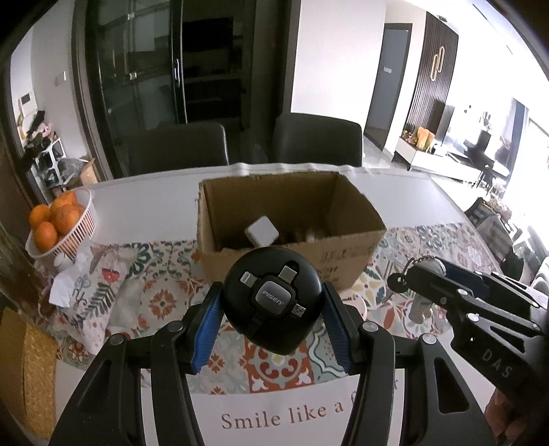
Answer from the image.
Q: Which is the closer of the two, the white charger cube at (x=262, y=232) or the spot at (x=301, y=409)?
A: The spot at (x=301, y=409).
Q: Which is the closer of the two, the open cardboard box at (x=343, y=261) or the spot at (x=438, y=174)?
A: The open cardboard box at (x=343, y=261).
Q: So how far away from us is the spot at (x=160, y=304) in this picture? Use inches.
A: 12.3 in.
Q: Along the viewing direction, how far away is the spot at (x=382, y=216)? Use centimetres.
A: 50.3 cm.
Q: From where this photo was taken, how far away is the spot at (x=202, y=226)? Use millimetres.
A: 246 mm.
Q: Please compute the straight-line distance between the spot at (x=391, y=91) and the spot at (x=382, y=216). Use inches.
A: 132.9 in.
